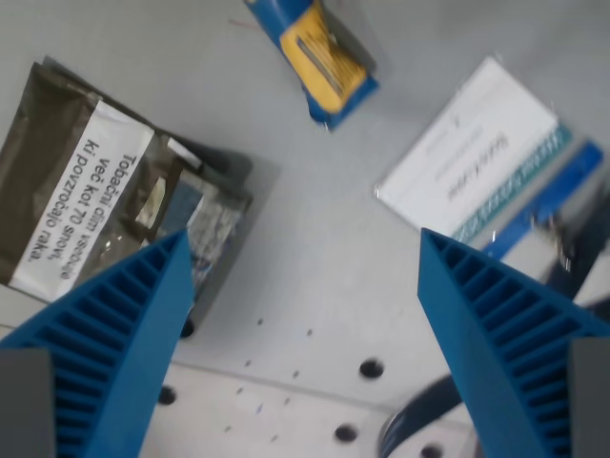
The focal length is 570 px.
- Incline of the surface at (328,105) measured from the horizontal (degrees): 21
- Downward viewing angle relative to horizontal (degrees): 67
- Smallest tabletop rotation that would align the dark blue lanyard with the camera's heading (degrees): 39
